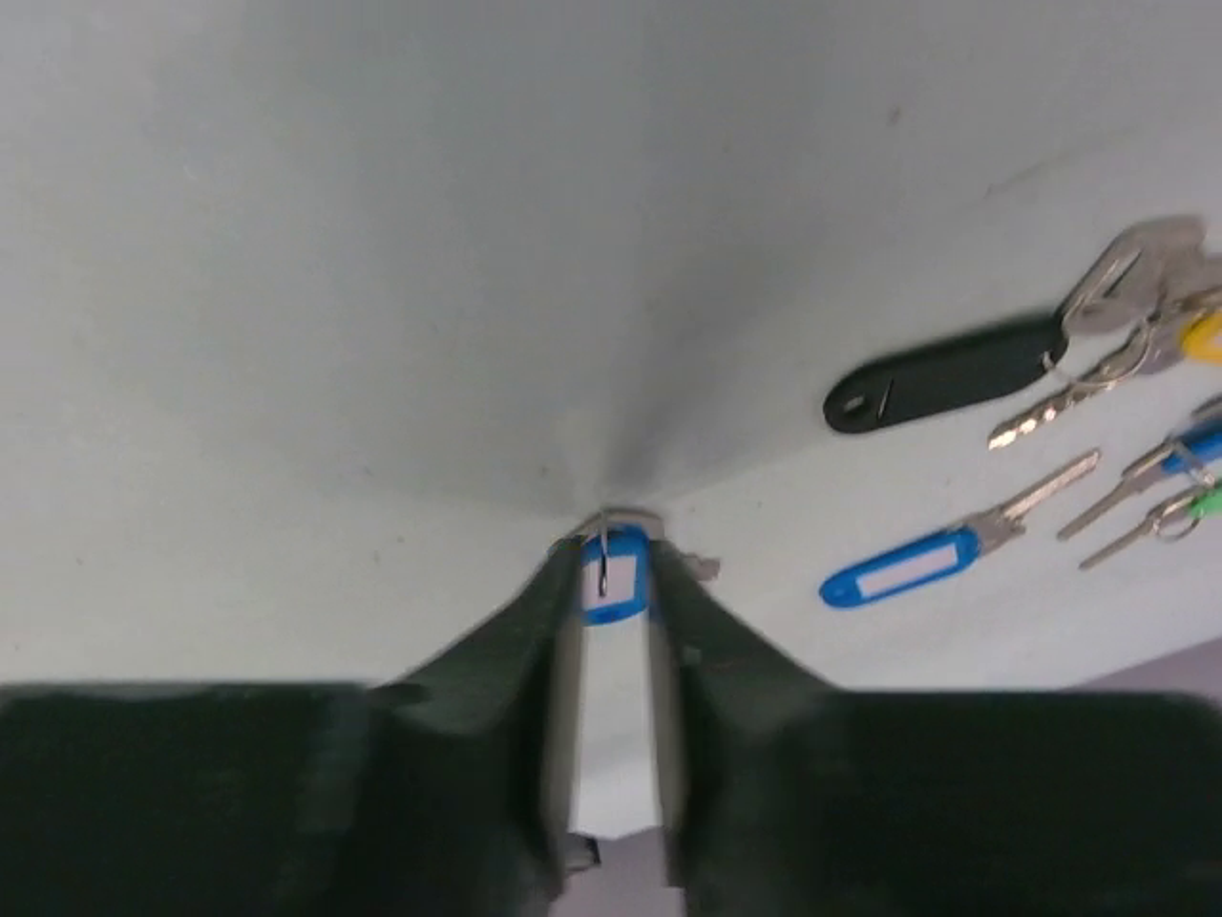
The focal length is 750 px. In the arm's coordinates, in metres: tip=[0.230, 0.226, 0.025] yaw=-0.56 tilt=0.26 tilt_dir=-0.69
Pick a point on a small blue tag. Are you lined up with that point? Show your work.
Small blue tag: at (613, 583)
Where the gripper would land: (600, 502)
Error right in the image ≈ 0.002 m
Error up in the image ≈ -0.027 m
Image right, in the arm's axes = (cos(yaw), sin(yaw)) = (cos(-0.56), sin(-0.56)) = (0.847, -0.531)
Image up, in the arm's axes = (-sin(yaw), cos(yaw)) = (0.531, 0.847)
Move = error right × image right + error up × image up = 0.002 × (0.847, -0.531) + (-0.027) × (0.531, 0.847) = (-0.013, -0.024) m
New position = tip + move = (0.230, 0.226) + (-0.013, -0.024) = (0.217, 0.202) m
Distance to move = √((-0.013)² + (-0.024)²) = 0.027 m
Lined up (within 0.02 m)? 0.027 ≥ 0.02, so no
